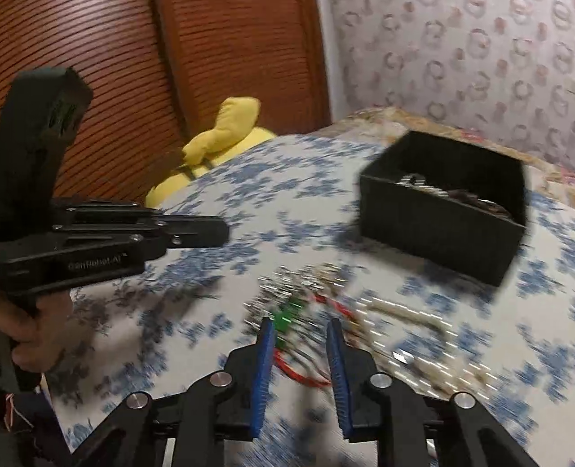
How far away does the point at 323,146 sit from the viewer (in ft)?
1.31

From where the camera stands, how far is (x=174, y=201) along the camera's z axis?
34.4 centimetres

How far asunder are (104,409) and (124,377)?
3.1 centimetres

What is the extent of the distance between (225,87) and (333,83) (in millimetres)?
1515

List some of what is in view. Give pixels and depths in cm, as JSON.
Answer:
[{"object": "wooden wardrobe", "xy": [167, 46], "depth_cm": 65.5}, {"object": "hairpin", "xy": [286, 315], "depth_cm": 17.5}]

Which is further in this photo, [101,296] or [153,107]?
[153,107]

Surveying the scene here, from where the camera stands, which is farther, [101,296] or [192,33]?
[192,33]

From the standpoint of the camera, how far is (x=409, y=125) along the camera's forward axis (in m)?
1.19

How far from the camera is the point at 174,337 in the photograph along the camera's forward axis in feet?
0.58

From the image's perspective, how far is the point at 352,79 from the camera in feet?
6.52

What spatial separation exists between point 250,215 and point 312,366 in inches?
6.78

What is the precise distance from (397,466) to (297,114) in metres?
1.32

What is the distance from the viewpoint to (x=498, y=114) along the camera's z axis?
4.503ft

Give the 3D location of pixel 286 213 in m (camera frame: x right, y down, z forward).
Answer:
(-0.001, -0.020, 0.272)

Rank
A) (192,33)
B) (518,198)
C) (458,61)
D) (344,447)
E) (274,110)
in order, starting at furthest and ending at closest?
1. (458,61)
2. (274,110)
3. (192,33)
4. (518,198)
5. (344,447)

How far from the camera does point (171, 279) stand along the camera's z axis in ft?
0.73

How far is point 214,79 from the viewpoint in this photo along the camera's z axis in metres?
0.82

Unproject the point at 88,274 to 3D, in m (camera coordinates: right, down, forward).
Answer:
(-0.084, 0.015, 0.093)
